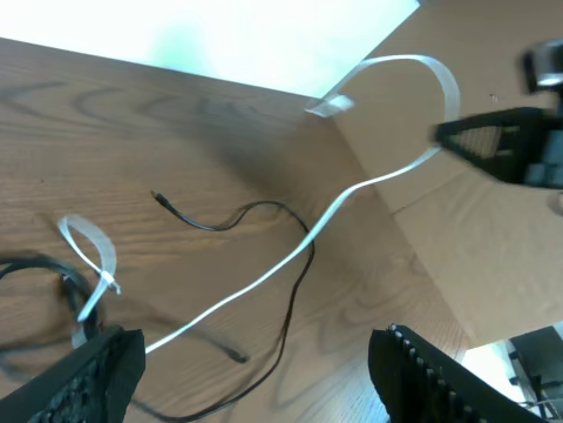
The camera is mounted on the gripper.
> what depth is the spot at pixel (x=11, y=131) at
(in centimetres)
The spot at pixel (x=11, y=131) sits about 41.8 centimetres away.
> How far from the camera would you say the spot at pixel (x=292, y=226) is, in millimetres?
Roughly 724 millimetres.
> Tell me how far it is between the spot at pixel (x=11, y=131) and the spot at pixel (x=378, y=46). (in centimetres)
roughly 93.9 centimetres
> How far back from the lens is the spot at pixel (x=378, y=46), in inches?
I'd estimate 41.9 inches.
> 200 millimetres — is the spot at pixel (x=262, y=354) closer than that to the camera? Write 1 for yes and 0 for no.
0
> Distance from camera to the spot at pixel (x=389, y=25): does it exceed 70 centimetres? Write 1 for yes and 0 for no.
1
